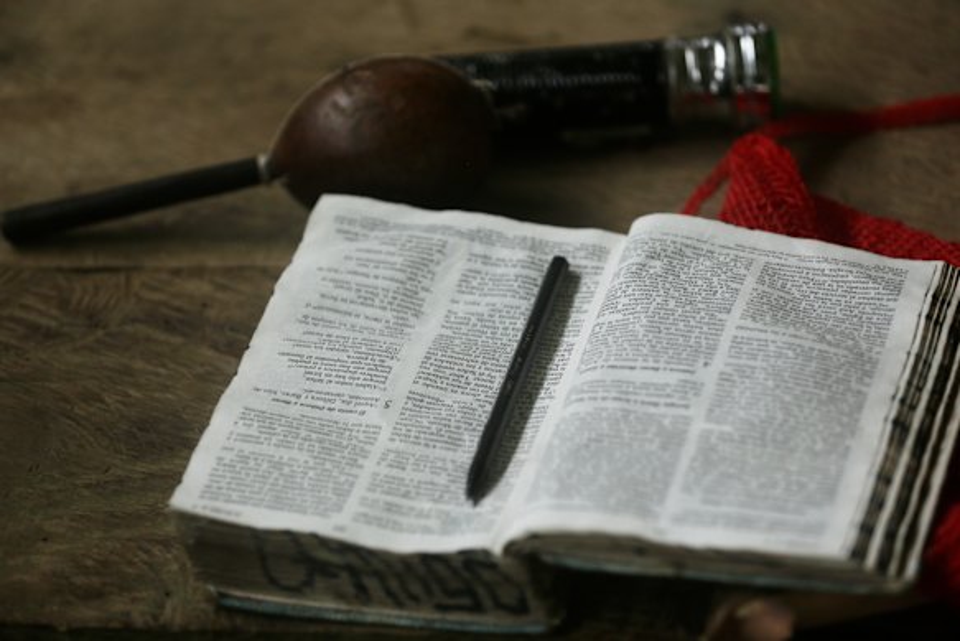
1. How far off is the black pen at (512, 381) from whoever took this picture?
87.8 cm
2. So how far away from us is the white page at (386, 374) in this picture?
89.8 cm
3. Please tell me the depth of pixel (689, 483) as seen from the camera.
79.5 cm
4. So which is further, pixel (10, 4) or pixel (862, 478)?
Pixel (10, 4)
